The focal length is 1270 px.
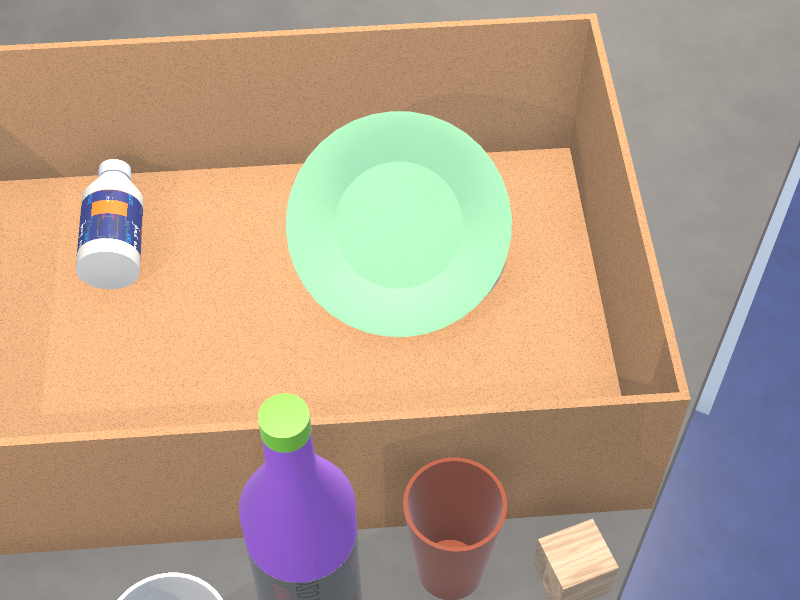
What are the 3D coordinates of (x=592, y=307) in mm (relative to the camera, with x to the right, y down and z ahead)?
(173, 7, 1144)

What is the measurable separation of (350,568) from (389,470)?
10.1cm

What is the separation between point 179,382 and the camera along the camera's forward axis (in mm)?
1099

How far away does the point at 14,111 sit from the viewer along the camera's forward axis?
115.9cm

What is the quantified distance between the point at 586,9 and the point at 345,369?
0.527 m

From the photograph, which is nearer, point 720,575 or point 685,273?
point 685,273

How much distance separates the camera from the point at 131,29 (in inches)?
53.64

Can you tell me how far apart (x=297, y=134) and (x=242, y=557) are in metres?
0.417

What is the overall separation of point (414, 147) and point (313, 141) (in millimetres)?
141

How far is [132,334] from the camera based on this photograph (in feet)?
3.702

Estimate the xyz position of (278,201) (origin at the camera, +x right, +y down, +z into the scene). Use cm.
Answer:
(-11.6, -9.4, 121.8)

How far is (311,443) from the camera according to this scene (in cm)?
75.7

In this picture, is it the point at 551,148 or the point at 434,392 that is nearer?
the point at 434,392

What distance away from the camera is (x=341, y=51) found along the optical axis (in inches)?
44.51

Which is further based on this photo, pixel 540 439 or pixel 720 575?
pixel 720 575

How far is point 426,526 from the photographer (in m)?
0.981

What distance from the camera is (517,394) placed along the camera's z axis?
109.1 cm
